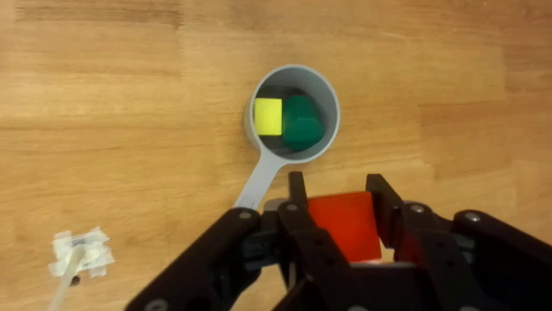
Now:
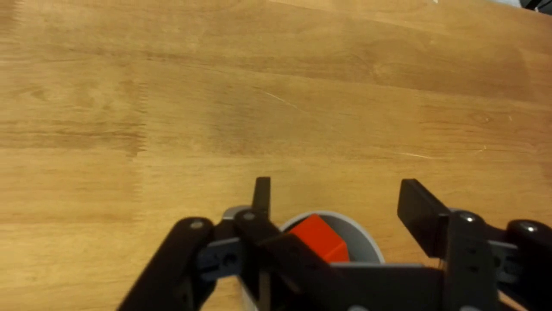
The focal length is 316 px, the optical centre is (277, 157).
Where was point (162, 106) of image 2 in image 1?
out of view
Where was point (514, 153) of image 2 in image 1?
[481, 35]
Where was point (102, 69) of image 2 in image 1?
out of view
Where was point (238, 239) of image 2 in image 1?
on the gripper
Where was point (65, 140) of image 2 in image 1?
[129, 15]
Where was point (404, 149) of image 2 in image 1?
[383, 29]
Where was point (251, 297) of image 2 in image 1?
on the gripper
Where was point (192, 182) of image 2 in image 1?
[219, 50]
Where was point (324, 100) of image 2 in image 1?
out of view
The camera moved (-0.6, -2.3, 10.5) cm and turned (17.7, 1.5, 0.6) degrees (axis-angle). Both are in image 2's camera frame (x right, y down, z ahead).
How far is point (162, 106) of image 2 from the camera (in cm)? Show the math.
In image 1: out of view, so can't triangulate
Depth by eye ≈ 23.5 cm
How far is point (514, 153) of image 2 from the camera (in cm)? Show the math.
In image 1: (481, 35)
Lens distortion: small
Corrected for the turn = (481, 35) rotated by (-17.7, -1.5, -0.6) degrees = (456, 137)
Shift in x = 456 - 514 = -58 px
Pixels from centre = 456 - 277 = 179 px
Depth = (focal length · move right - pixels from centre · move ahead) / shift = (316 · (-0.6) - 179 · 10.5) / (-58) = (-189.6 - 1879.5) / (-58) = -2069.1 / (-58) = 35.7 cm
